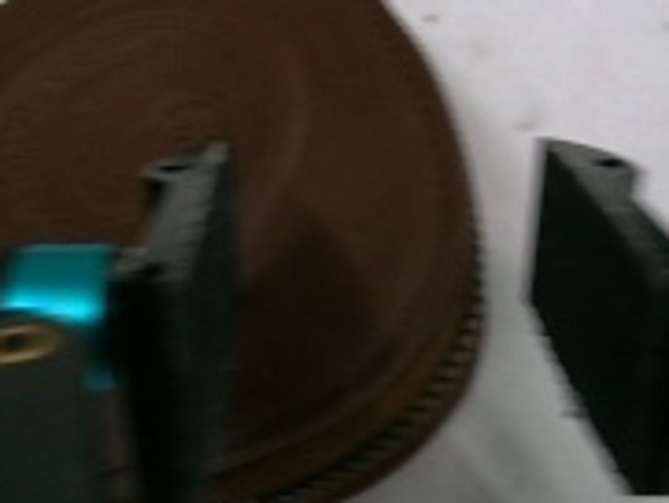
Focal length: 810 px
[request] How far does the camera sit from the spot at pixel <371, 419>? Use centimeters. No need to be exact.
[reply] Approx. 10 cm
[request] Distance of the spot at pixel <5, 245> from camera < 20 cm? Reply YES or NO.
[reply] YES
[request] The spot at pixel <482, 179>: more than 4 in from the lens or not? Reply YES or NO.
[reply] YES
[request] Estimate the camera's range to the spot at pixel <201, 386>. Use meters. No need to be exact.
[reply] Approx. 0.08 m
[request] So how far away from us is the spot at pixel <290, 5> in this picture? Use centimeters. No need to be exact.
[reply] Approx. 12 cm
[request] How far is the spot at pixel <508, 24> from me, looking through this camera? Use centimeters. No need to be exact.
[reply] Approx. 15 cm
